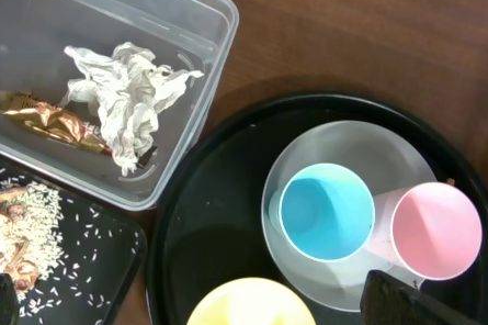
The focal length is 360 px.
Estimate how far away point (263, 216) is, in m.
0.357
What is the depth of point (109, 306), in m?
0.349
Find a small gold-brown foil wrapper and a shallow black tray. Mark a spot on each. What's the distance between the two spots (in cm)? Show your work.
Small gold-brown foil wrapper: pixel (42, 119), depth ~ 34.0 cm
Shallow black tray: pixel (207, 247), depth ~ 36.1 cm
Difference in the image plane ~ 20.4 cm
Depth difference = 36.1 - 34.0 = 2.1 cm
Straight-line distance = sqrt(difference in the image plane**2 + depth difference**2) = sqrt(20.4**2 + 2.1**2) = 20.5 cm
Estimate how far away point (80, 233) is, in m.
0.355
